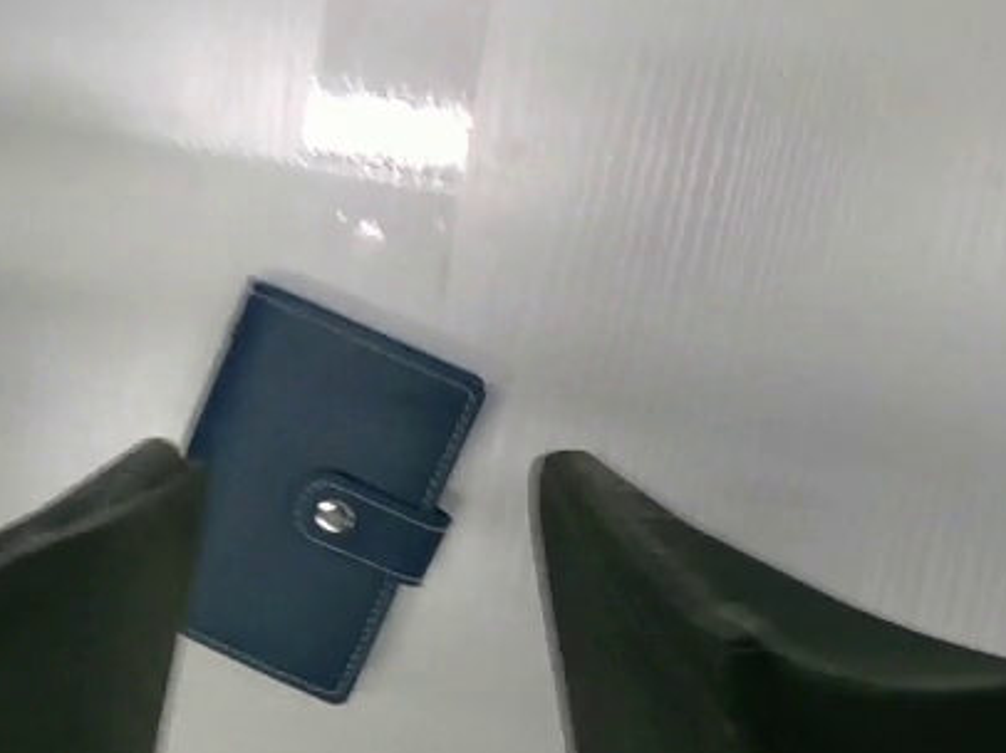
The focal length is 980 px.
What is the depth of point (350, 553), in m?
0.272
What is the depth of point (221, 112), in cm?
28.0
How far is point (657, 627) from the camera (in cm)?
8.7
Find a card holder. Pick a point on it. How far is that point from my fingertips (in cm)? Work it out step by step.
Where the fingertips would meet: pixel (364, 468), depth ≈ 14.9 cm
Card holder: pixel (333, 427), depth ≈ 26.9 cm
Forward = object depth - fingertip depth = 26.9 - 14.9 = 12.0 cm
Right of the fingertips ≈ -1.1 cm
Down from the fingertips ≈ 0.4 cm
Straight-line distance = √(forward² + right² + down²) = √(12.0² + (-1.1)² + 0.4²) = 12.1 cm
